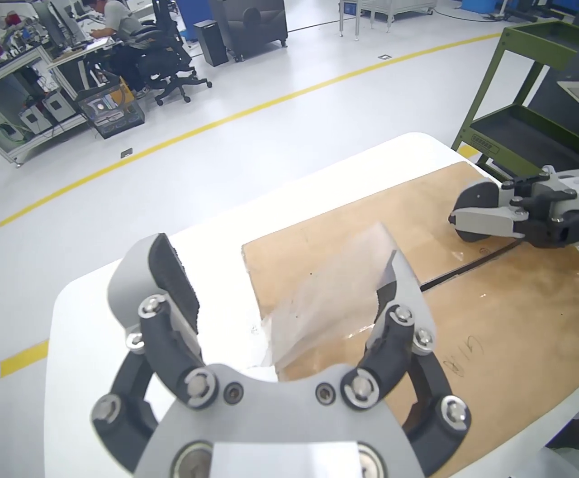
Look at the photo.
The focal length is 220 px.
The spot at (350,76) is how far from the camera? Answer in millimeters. I'd say 2155 millimeters.
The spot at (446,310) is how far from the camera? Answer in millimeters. I'd say 178 millimeters.
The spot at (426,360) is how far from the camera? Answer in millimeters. I'd say 77 millimeters.
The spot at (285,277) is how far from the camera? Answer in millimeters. I'd say 220 millimeters.
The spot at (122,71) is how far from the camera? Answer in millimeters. I'd say 2366 millimeters.
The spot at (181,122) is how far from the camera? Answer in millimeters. I'd say 2109 millimeters.
